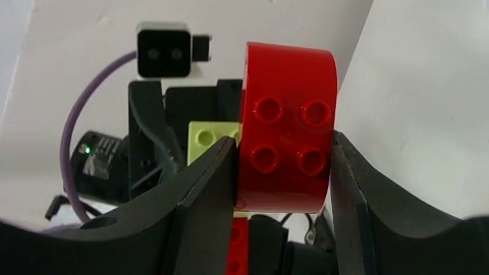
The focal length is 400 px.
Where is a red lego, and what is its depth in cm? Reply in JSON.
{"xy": [290, 81], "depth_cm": 13.6}
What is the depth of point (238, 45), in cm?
75.5
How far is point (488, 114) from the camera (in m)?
0.347
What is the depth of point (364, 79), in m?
0.642
